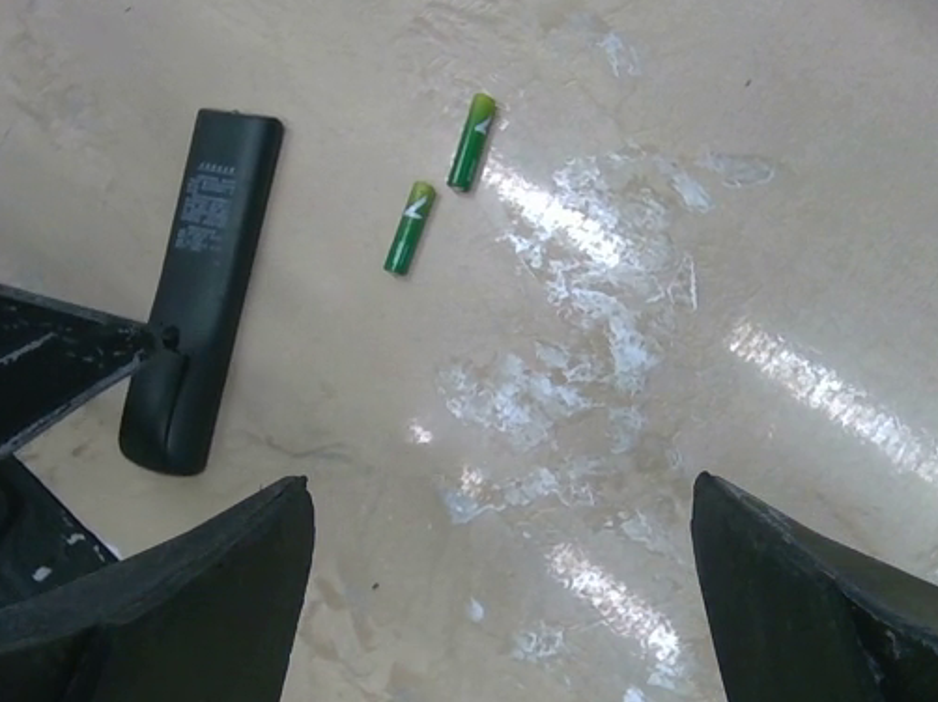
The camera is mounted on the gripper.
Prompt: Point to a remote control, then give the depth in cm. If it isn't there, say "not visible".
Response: <202, 280>, 35.8 cm

